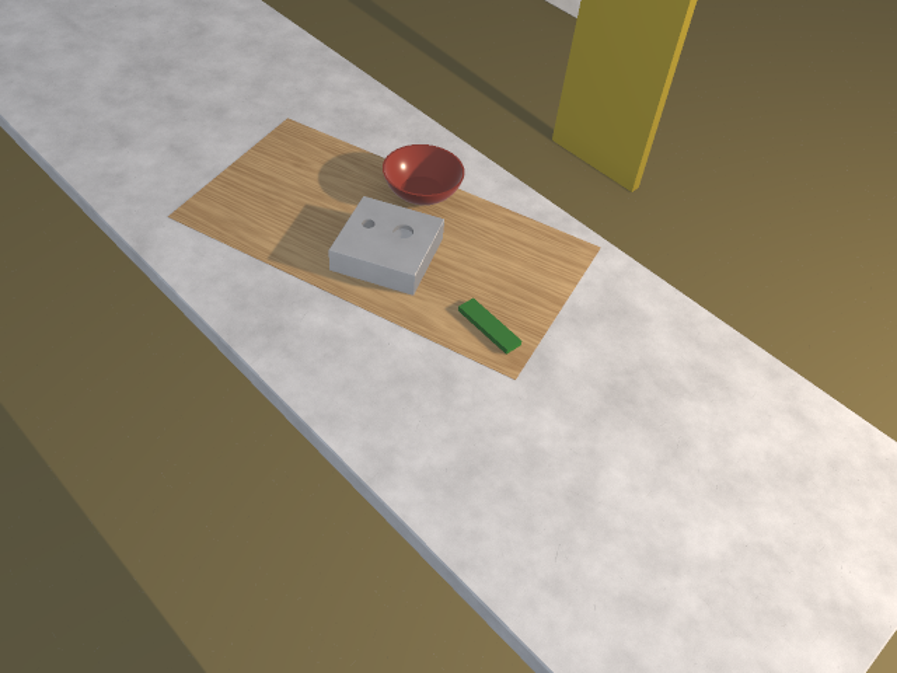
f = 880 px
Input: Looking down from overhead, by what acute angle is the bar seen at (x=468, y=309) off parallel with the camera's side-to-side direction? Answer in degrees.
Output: approx. 49 deg
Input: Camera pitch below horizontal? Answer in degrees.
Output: approx. 48 deg
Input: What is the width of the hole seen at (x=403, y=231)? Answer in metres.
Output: approx. 0.027 m
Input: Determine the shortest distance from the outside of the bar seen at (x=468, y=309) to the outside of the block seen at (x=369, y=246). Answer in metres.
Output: approx. 0.061 m
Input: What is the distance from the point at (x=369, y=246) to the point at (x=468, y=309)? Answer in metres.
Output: approx. 0.152 m
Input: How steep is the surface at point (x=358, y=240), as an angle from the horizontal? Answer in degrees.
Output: approx. 0 deg
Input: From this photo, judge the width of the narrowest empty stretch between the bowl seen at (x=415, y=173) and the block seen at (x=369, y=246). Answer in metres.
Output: approx. 0.024 m
